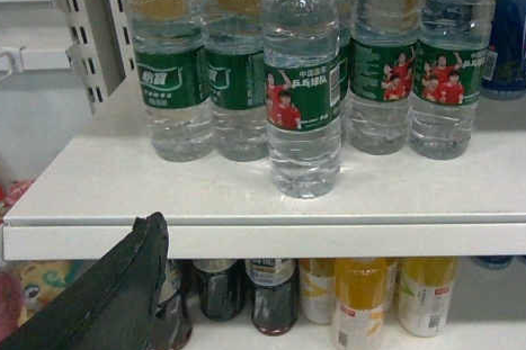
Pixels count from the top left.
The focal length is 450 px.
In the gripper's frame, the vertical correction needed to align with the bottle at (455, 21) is 1.9 in down.
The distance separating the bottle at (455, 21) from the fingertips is 12.6 in.
